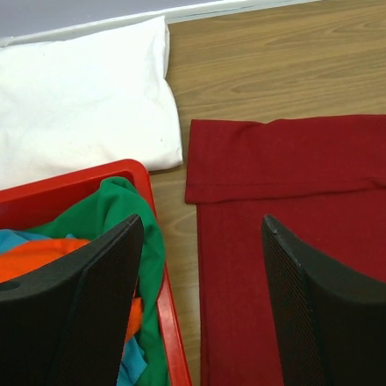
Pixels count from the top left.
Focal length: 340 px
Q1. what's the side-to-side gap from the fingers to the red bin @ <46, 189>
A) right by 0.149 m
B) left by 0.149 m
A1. B) left by 0.149 m

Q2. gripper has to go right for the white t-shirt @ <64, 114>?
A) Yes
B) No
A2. B) No

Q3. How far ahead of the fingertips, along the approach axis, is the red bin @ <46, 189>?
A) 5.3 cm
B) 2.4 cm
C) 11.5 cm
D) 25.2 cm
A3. C) 11.5 cm

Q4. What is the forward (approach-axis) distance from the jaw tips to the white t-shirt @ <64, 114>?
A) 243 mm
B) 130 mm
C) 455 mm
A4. A) 243 mm

